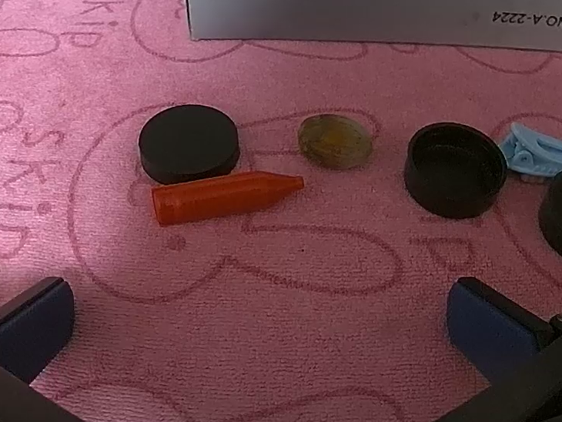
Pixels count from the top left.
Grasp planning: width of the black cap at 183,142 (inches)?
1.3 in

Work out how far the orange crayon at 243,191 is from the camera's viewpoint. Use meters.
0.174 m

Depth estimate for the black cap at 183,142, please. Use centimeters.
18.9 cm

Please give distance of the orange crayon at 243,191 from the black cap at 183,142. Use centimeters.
2.9 cm

